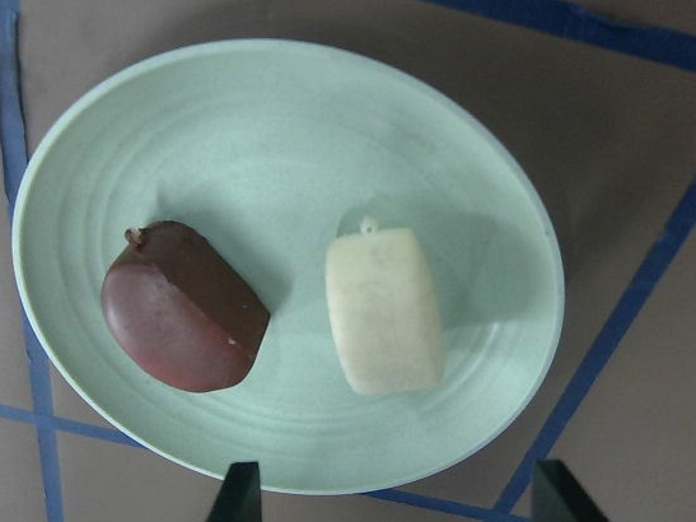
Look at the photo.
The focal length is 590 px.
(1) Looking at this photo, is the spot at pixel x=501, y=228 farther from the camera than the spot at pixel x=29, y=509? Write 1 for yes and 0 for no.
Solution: 0
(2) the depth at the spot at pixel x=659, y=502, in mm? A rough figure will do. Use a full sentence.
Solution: Measured from the camera, the spot at pixel x=659, y=502 is 290mm away.
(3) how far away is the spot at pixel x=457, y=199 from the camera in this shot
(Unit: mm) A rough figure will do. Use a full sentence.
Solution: From the viewpoint of this photo, the spot at pixel x=457, y=199 is 209mm away.
